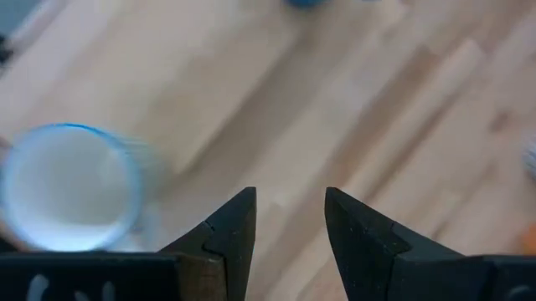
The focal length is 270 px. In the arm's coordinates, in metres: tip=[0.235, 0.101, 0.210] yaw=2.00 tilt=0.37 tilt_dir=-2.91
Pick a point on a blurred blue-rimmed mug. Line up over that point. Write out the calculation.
Blurred blue-rimmed mug: at (68, 188)
Going straight down, the gripper lands at: (265, 170)
Gap right in the image ≈ -0.132 m
Gap up in the image ≈ -0.002 m
Image right, in the arm's axes = (cos(yaw), sin(yaw)) = (cos(2.00), sin(2.00)) = (-0.416, 0.909)
Image up, in the arm's axes = (-sin(yaw), cos(yaw)) = (-0.909, -0.416)
Move = gap right * image right + gap up * image up = -0.132 * (-0.416, 0.909) + (-0.002) * (-0.909, -0.416) = (0.057, -0.119) m
New position = tip + move = (0.235, 0.101) + (0.057, -0.119) = (0.292, -0.018) m
Distance to move = sqrt(0.057^2 + (-0.119)^2) = 0.132 m
Lined up already (within 0.02 m)? 0.132 >= 0.02, so no
